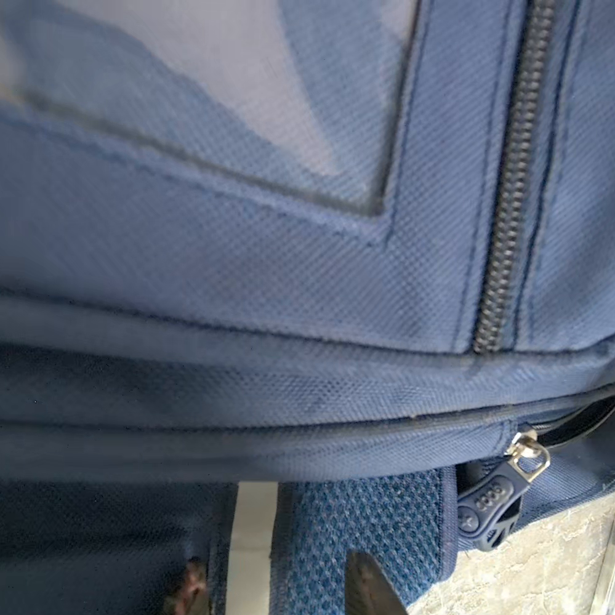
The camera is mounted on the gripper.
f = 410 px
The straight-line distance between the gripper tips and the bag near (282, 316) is 6.0cm.
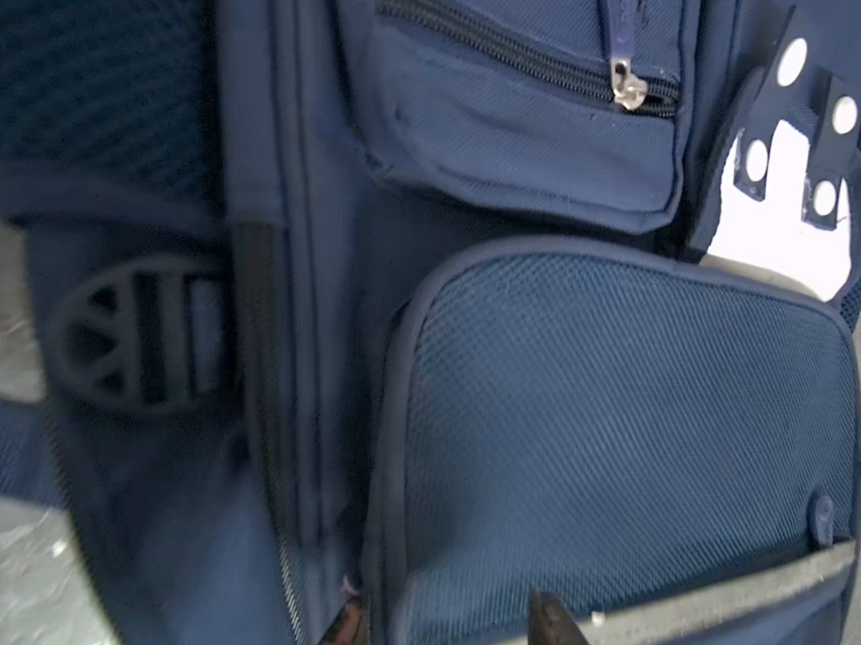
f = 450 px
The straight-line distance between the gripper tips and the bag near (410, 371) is 5.2cm.
